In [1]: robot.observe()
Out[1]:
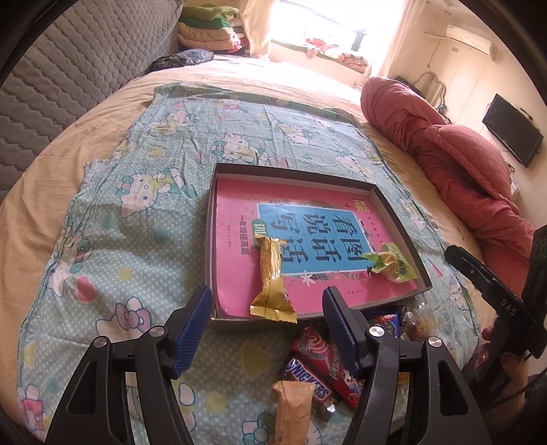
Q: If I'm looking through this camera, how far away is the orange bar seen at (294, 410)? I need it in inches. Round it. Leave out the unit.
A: 5
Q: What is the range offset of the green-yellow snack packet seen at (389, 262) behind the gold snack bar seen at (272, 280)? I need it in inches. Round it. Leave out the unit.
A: 3
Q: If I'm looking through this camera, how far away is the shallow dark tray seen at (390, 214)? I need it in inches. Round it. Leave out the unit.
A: 13
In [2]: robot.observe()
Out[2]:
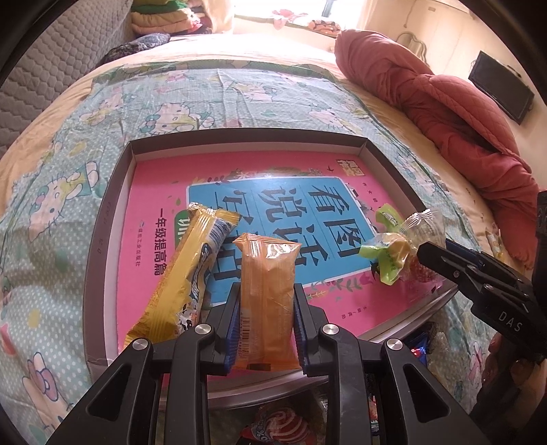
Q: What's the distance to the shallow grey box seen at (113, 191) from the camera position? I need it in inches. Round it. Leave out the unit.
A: 5
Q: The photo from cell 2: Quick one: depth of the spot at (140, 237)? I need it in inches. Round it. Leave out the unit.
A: 6
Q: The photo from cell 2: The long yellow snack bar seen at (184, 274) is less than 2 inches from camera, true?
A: No
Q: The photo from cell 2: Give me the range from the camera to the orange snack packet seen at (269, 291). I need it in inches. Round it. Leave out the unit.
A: 4
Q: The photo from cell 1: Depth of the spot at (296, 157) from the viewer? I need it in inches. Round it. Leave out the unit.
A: 16
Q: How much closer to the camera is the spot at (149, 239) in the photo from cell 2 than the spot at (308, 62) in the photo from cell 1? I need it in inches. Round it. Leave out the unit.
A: 75
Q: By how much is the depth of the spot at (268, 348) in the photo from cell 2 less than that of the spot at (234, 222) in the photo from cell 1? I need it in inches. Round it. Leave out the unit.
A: 7
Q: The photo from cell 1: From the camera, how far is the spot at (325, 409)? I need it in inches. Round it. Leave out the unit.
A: 6
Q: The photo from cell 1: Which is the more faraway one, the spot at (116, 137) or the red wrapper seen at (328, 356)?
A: spot at (116, 137)
